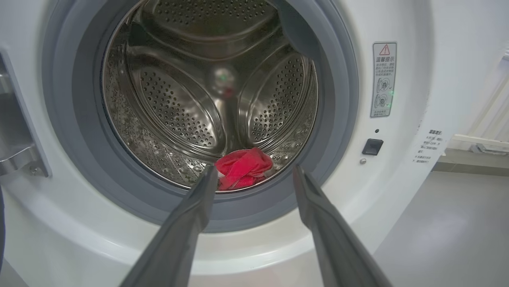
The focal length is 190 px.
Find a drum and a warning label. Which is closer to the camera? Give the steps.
Drum: pixel (179, 99), depth ≈ 50.7 cm
Warning label: pixel (383, 79), depth ≈ 20.0 cm
Compare the depths: 20.0 < 50.7
Answer: warning label
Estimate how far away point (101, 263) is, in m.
0.27
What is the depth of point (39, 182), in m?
0.21
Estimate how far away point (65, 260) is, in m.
0.26
